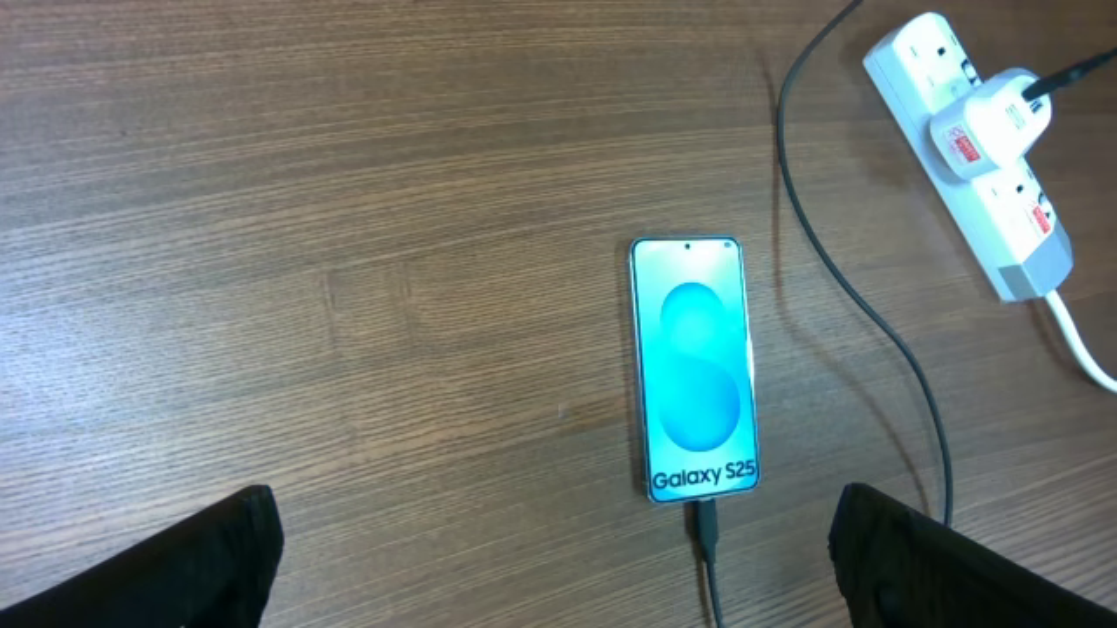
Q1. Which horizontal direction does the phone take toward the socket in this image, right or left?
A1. right

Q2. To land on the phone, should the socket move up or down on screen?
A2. down

